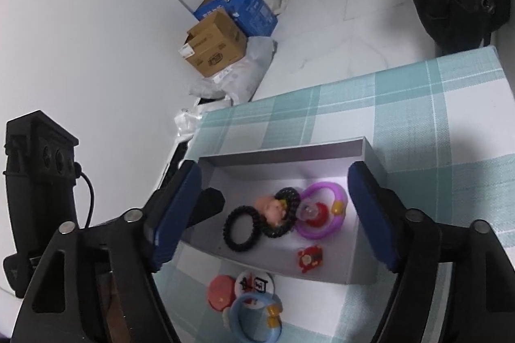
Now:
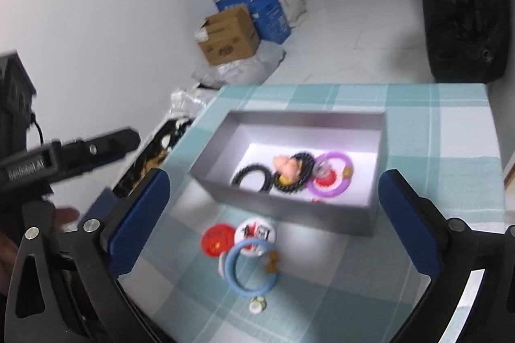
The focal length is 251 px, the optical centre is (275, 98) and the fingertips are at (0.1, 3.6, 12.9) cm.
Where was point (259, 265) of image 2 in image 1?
[263, 318]
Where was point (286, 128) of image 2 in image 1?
[264, 166]
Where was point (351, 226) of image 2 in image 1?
[350, 274]
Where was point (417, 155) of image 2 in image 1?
[423, 167]
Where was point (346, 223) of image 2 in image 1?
[344, 270]
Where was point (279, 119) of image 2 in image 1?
[254, 159]
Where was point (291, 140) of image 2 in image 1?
[272, 175]
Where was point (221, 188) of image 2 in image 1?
[211, 249]
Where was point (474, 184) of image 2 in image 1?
[497, 196]
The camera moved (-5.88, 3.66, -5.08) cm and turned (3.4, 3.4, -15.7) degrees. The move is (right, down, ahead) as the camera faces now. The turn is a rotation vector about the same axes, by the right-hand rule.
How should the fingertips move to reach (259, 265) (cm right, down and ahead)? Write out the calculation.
Same point in image 1: (263, 318)
Lens distortion: too large to triangulate
Estimated depth ~ 19.6 cm
Right of the camera ~ -1.5 cm
Down from the camera ~ 15.7 cm
From the fingertips = (right, down, depth) - fingertips = (-1.5, 15.7, 19.6) - (0.1, 3.6, 12.9) = (-1.6, 12.1, 6.7) cm
If I closed now, would that point be between the fingertips? no
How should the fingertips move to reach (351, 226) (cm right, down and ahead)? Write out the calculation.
Same point in image 1: (350, 274)
Lens distortion: too large to triangulate
Estimated depth ~ 17.6 cm
Right of the camera ~ 6.1 cm
Down from the camera ~ 10.3 cm
From the fingertips = (right, down, depth) - fingertips = (6.1, 10.3, 17.6) - (0.1, 3.6, 12.9) = (6.0, 6.7, 4.7) cm
If I closed now, would that point be between the fingertips? no
